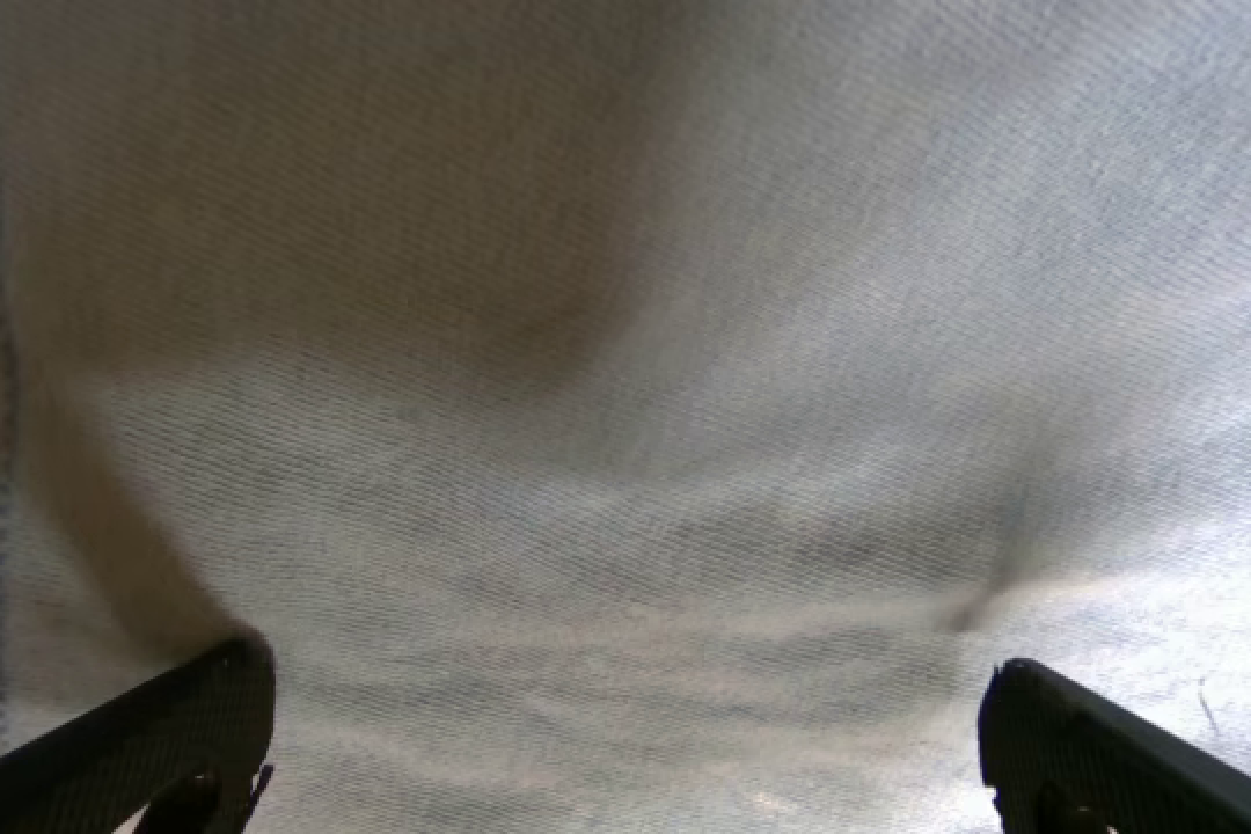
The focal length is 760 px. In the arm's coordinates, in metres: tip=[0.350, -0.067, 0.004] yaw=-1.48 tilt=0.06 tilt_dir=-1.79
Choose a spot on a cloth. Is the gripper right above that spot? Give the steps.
Cloth: at (693, 367)
Going straight down, the gripper lands at: (622, 643)
Offset right in the image ≈ 0.008 m
Offset up in the image ≈ 0.040 m
Image right, in the arm's axes = (cos(yaw), sin(yaw)) = (cos(-1.48), sin(-1.48)) = (0.091, -0.996)
Image up, in the arm's axes = (-sin(yaw), cos(yaw)) = (0.996, 0.091)
Move = offset right × image right + offset up × image up = 0.008 × (0.091, -0.996) + 0.040 × (0.996, 0.091) = (0.041, -0.004) m
Goal = tip + move = (0.350, -0.067) + (0.041, -0.004) = (0.391, -0.071) m
Distance to move = √(0.041² + (-0.004)²) = 0.041 m
Lined up (within 0.02 m)? 0.041 ≥ 0.02, so no
